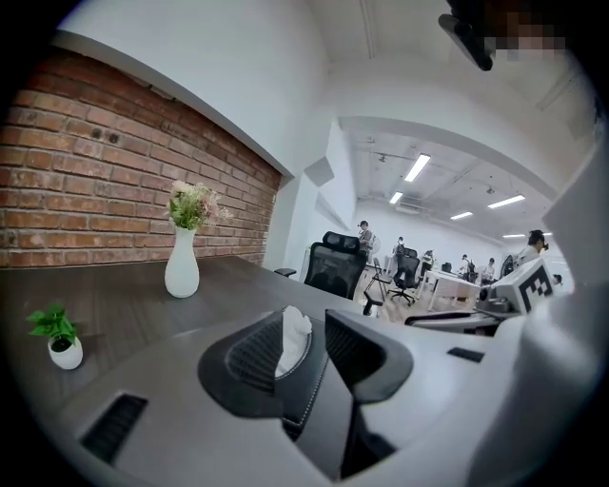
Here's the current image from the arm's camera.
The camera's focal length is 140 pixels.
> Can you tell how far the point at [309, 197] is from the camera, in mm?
Roughly 1335 mm from the viewpoint.
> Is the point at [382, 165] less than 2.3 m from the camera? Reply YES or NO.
NO
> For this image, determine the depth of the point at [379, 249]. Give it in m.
Roughly 4.398 m.
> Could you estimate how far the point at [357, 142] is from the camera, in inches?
Close to 99.3 in.
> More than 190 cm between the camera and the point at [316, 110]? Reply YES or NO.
NO
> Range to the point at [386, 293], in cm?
Maybe 301.8 cm.
